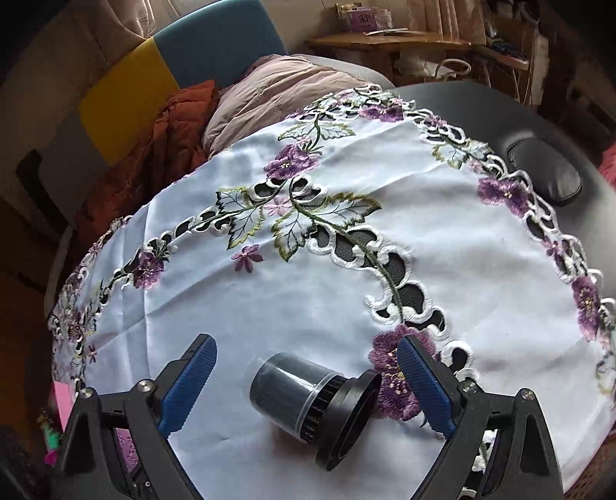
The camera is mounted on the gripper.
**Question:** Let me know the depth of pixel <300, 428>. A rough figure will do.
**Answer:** 4 in

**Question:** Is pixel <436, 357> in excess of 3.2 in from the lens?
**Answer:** yes

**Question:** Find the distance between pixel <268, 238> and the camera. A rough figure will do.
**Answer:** 8 in

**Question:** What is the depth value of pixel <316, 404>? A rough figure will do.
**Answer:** 4 in

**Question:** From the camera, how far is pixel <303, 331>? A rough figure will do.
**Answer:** 6 in

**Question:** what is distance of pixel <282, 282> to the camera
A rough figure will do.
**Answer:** 7 in

